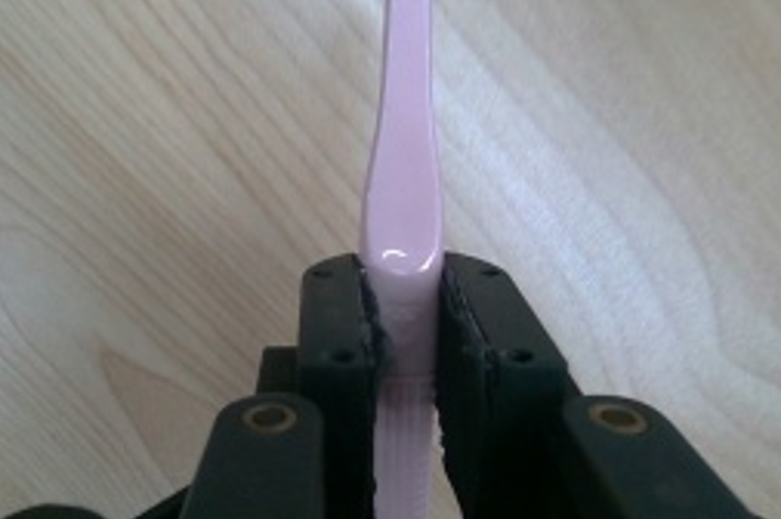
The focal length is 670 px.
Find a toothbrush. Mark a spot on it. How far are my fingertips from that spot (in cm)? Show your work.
Where the fingertips would meet: pixel (394, 310), depth ≈ 11.2 cm
Toothbrush: pixel (402, 196), depth ≈ 9.3 cm
Forward = object depth - fingertip depth = 9.3 - 11.2 = -1.9 cm
Right of the fingertips ≈ 0.0 cm
Down from the fingertips ≈ -1.7 cm
Total distance = √(forward² + right² + down²) = √((-1.9)² + 0.0² + (-1.7)²) = 2.5 cm
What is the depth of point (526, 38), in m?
0.17
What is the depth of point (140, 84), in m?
0.17
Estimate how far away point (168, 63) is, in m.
0.17
